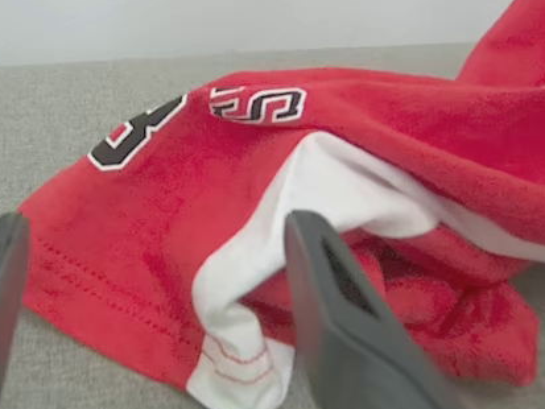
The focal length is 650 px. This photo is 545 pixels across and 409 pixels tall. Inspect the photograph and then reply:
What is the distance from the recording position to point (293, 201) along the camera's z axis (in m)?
0.150

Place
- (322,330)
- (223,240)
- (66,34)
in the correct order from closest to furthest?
(322,330), (223,240), (66,34)

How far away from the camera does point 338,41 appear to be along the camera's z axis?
1.766 feet

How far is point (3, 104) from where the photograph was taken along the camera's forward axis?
271 mm

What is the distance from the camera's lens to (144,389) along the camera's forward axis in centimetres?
15.5

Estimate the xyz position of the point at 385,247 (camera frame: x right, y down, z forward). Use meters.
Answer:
(0.027, 0.011, 0.166)

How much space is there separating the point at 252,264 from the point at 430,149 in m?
0.051

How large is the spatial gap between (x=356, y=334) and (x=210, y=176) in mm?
93

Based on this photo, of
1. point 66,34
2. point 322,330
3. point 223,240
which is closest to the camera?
point 322,330

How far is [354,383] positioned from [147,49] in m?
0.442

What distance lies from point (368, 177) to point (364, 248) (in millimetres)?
18

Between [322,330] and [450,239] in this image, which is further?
[450,239]

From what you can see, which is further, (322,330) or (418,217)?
(418,217)

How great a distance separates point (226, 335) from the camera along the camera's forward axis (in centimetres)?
14.9

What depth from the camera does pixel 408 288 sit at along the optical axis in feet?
0.544

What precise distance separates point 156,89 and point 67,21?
0.674 ft

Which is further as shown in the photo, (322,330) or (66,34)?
(66,34)

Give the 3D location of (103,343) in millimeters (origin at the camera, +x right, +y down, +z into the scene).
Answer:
(-44, 36, 160)

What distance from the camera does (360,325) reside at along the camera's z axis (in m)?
0.084

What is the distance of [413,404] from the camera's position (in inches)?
2.93

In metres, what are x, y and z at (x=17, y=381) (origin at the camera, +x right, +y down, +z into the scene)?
(-0.063, 0.045, 0.150)

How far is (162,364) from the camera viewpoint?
0.159 metres

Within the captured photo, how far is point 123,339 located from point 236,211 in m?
0.044
